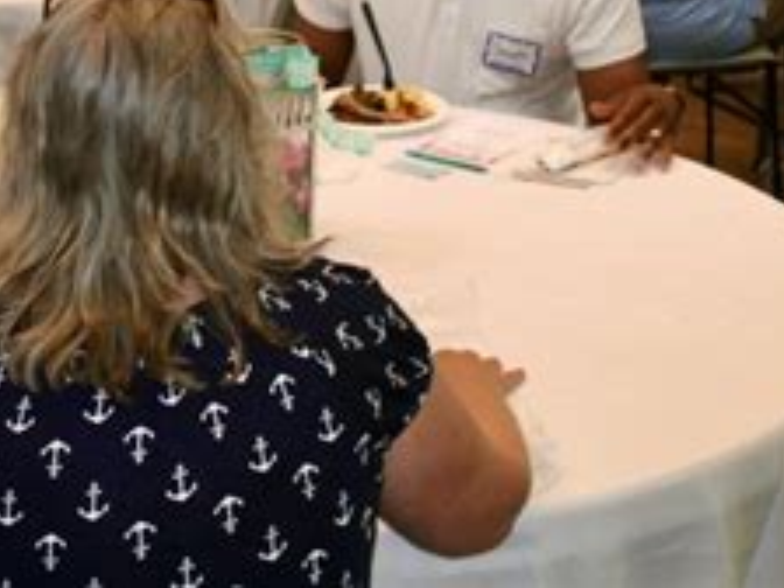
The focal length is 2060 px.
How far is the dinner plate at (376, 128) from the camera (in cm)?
290.8
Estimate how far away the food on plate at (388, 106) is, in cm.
299.4
